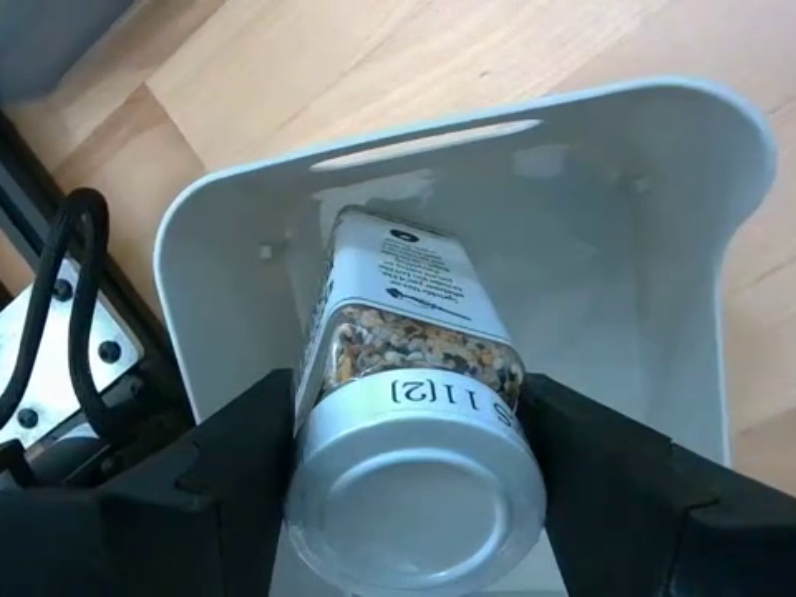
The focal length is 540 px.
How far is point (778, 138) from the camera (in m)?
0.171
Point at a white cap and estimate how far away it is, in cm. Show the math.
Position in the image: (417, 491)
Opposite edges: (292, 482), (541, 482)
Size in the image = 541 - 292 = 249 px
Real size: about 4.0 cm
Distance from the camera = focal length * real size / size in the image = 540 * 4.0 / 249 = 8.7 cm
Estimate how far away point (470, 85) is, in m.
0.186
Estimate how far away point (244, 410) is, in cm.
8.5
